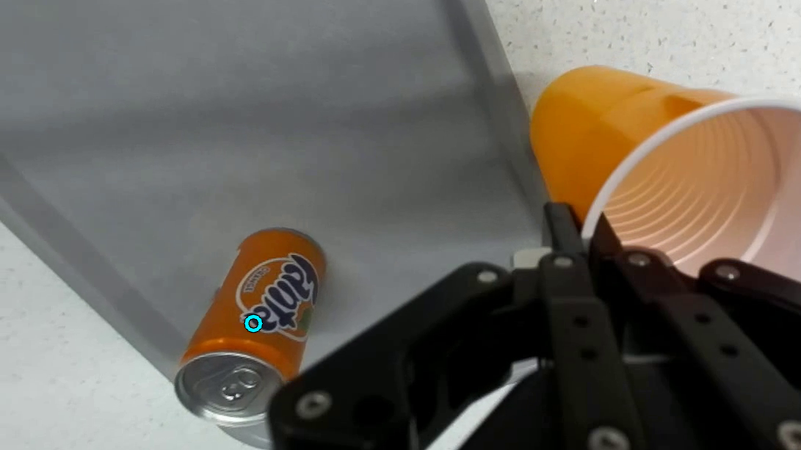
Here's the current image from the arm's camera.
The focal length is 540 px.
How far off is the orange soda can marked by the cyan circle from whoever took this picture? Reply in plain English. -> The orange soda can marked by the cyan circle appears at a camera distance of 10.6 inches.
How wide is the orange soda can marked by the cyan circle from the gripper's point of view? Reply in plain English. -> A gripper closing on the orange soda can marked by the cyan circle needs an opening of about 2.2 inches.
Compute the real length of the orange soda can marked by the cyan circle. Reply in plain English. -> The object referred to as the orange soda can marked by the cyan circle is roughly 4.5 inches long.
